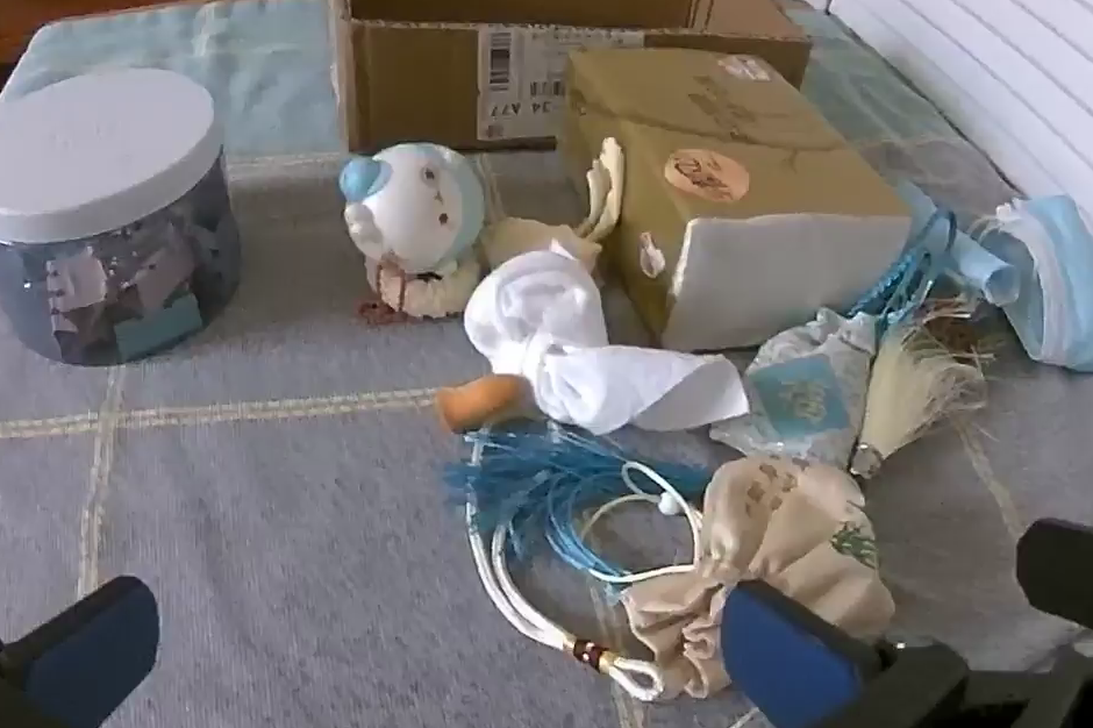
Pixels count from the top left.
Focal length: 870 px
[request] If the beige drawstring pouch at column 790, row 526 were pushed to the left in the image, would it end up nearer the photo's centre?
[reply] yes
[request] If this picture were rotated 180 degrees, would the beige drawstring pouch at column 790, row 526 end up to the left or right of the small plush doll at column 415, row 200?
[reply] left
